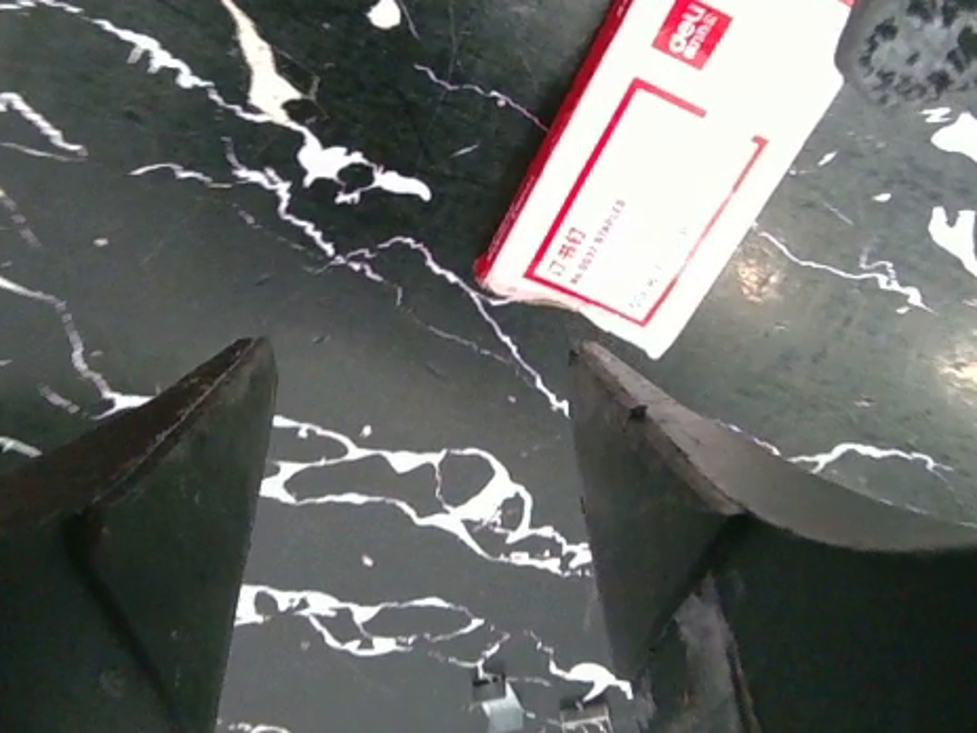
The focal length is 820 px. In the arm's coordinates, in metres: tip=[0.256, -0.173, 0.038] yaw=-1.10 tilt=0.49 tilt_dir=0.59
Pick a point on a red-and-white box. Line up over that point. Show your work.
Red-and-white box: at (708, 76)
Where the gripper would land: (426, 300)
Gap right in the image ≈ 0.049 m
Gap up in the image ≈ 0.049 m
Image right, in the arm's axes = (cos(yaw), sin(yaw)) = (cos(-1.10), sin(-1.10)) = (0.454, -0.891)
Image up, in the arm's axes = (-sin(yaw), cos(yaw)) = (0.891, 0.454)
Move = gap right × image right + gap up × image up = 0.049 × (0.454, -0.891) + 0.049 × (0.891, 0.454) = (0.066, -0.021) m
Goal = tip + move = (0.256, -0.173) + (0.066, -0.021) = (0.322, -0.194) m
Distance to move = √(0.066² + (-0.021)²) = 0.069 m
Lined up already (within 0.02 m)? 0.069 ≥ 0.02, so no
